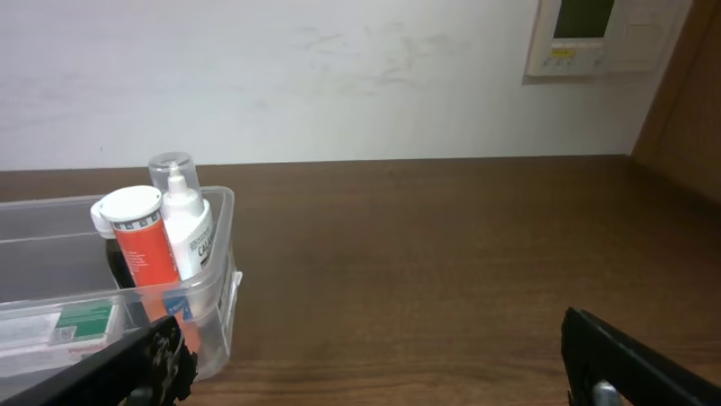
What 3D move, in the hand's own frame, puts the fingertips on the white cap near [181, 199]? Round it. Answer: left by 13 centimeters, down by 4 centimeters, forward by 17 centimeters
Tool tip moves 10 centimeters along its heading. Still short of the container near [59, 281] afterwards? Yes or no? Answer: yes
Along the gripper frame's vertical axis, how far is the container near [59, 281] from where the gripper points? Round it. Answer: down by 13 centimeters
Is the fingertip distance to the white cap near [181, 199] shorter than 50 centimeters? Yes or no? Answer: yes
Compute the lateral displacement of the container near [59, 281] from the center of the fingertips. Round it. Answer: left by 28 centimeters
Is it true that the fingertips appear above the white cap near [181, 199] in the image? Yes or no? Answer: no
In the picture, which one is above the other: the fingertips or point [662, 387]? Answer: the fingertips
